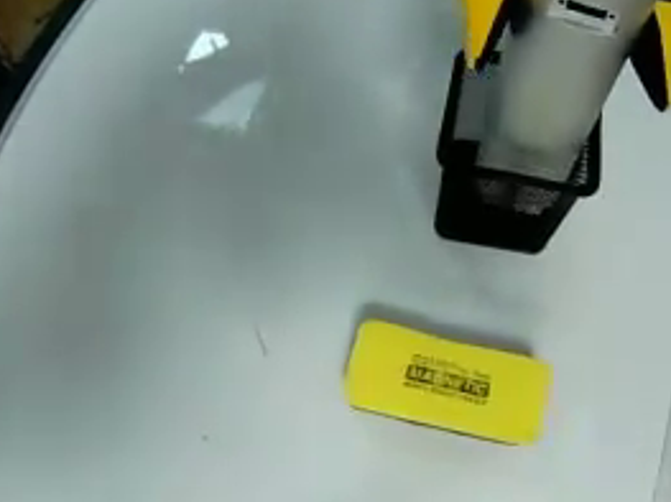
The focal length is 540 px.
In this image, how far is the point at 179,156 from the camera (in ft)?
1.25

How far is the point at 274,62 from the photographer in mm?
399

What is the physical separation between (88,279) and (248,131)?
0.15m

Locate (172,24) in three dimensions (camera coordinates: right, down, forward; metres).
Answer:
(-0.154, -0.196, 0.431)

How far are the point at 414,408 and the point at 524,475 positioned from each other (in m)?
0.08

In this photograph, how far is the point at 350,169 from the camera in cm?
35.8

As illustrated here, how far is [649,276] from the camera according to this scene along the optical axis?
307 mm

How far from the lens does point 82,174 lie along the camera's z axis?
388 millimetres

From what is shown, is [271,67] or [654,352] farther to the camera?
[271,67]

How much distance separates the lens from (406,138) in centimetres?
36.1

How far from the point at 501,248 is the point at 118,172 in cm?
28.3

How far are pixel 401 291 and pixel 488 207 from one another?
3.06 inches

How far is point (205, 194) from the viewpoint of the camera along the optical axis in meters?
0.37

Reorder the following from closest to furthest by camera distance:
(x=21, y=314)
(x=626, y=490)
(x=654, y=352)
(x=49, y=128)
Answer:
(x=626, y=490) < (x=654, y=352) < (x=21, y=314) < (x=49, y=128)

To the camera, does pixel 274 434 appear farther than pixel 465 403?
Yes

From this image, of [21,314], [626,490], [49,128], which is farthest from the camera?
[49,128]

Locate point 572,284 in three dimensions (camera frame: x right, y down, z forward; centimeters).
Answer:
(14.7, 2.0, 31.2)

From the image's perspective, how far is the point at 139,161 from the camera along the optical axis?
1.259 feet

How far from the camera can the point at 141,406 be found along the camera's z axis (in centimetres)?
32.3

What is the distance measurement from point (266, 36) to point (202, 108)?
0.255 ft

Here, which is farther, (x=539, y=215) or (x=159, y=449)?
(x=159, y=449)

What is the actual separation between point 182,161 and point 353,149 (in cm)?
12.5

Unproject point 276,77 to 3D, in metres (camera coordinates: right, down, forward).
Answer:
(-0.049, -0.129, 0.393)
